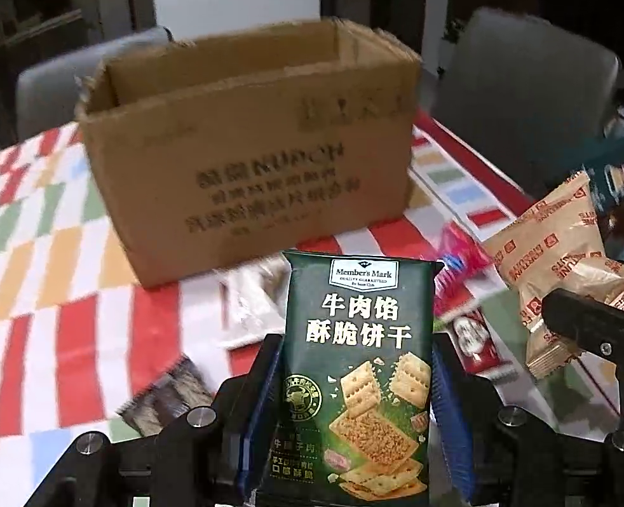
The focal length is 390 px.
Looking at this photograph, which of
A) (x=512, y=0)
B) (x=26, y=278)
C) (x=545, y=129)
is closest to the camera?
(x=26, y=278)

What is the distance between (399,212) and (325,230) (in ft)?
0.229

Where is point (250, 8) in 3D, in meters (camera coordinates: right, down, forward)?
(-0.242, -0.859, 1.178)

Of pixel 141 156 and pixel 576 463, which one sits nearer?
pixel 576 463

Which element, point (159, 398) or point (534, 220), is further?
point (159, 398)

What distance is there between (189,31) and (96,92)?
1163 mm

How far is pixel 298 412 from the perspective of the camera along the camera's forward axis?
4.17 inches

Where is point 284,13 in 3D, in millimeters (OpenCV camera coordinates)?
(-122, -868, 1227)

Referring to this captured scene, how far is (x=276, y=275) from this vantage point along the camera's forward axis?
0.283m

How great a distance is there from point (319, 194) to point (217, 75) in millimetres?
160

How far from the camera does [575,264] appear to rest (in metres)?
0.132

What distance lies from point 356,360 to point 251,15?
1.417 m

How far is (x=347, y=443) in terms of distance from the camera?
0.100 meters

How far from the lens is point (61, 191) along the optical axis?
0.415 metres

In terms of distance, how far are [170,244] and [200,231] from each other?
2.5 cm

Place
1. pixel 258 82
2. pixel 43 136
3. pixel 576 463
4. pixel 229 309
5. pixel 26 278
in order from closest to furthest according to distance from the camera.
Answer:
pixel 576 463, pixel 258 82, pixel 229 309, pixel 26 278, pixel 43 136

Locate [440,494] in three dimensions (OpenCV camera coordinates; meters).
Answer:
(0.067, 0.135, 0.178)

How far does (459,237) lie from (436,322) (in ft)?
0.228

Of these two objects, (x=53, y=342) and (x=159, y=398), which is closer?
(x=159, y=398)

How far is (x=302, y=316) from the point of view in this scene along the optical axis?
11.6cm

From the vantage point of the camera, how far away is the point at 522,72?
628mm

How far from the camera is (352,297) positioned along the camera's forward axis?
0.381 ft

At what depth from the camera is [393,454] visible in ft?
0.318
